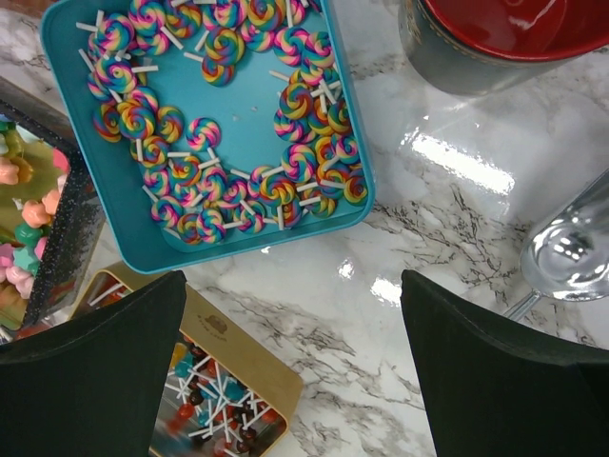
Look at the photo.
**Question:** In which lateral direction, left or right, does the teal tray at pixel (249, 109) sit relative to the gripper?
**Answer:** left

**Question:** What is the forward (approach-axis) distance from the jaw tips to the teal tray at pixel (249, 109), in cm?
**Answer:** 16.6

